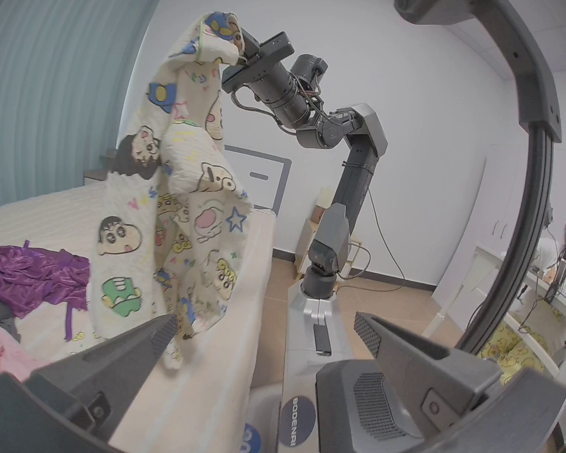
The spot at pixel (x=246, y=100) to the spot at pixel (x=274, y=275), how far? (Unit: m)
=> Approx. 1.42 metres
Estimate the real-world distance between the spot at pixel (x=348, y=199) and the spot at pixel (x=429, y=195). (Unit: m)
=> Approx. 1.71 metres
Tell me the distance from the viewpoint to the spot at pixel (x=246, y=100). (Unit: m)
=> Approx. 1.31 metres
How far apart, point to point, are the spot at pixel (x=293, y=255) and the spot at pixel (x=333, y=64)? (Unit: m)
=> Approx. 1.67 metres
